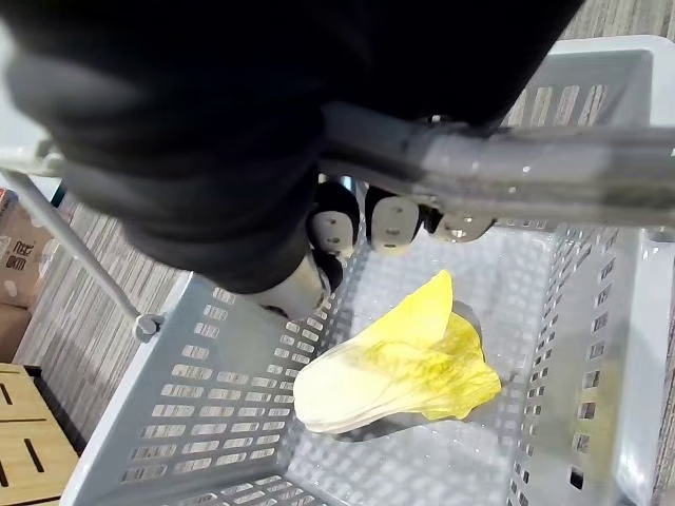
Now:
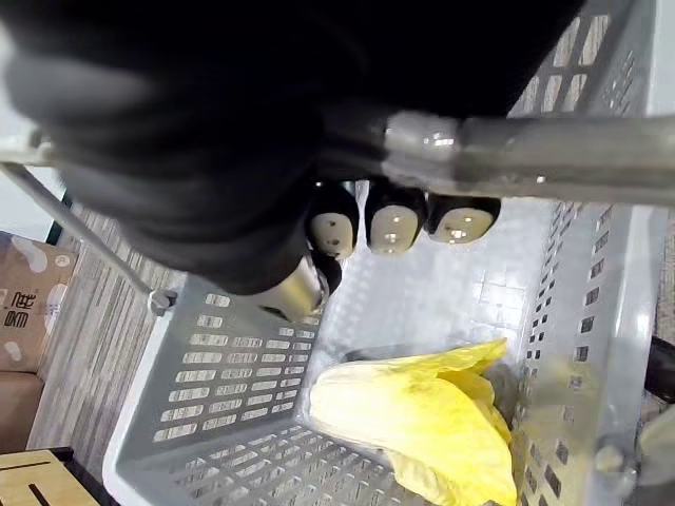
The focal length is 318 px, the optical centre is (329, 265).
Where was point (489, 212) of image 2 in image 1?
on the gripper
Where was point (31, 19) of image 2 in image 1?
on the gripper
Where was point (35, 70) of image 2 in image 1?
on the gripper
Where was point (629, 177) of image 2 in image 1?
on the gripper
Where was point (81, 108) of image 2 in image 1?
on the gripper
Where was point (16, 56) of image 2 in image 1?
on the gripper
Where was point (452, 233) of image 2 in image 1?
on the gripper
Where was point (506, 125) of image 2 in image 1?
on the gripper
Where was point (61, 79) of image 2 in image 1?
on the gripper
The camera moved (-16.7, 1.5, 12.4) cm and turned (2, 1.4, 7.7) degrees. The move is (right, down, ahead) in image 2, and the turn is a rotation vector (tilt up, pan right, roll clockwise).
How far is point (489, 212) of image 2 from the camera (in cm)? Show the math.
Same point in image 1: it moves with the camera, so can't triangulate
Depth ≈ 8.7 cm
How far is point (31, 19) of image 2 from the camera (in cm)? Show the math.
Same point in image 1: it moves with the camera, so can't triangulate
Depth ≈ 3.5 cm
